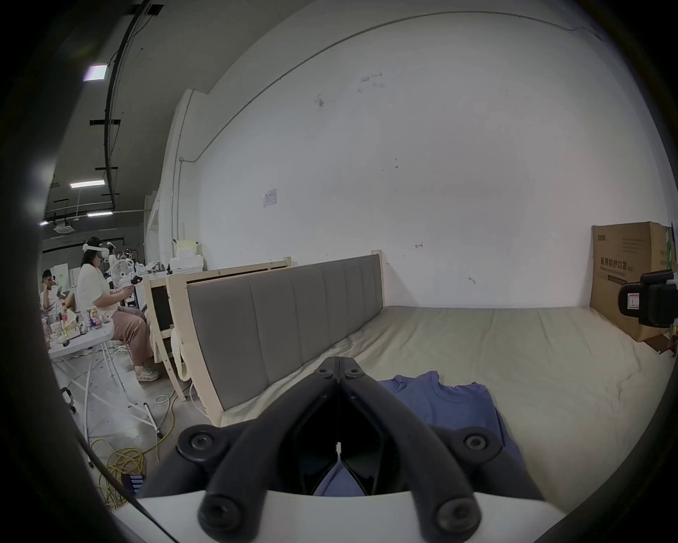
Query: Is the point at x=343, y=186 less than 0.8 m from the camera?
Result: No
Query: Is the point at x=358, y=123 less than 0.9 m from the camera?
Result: No
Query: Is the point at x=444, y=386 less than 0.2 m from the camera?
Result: No
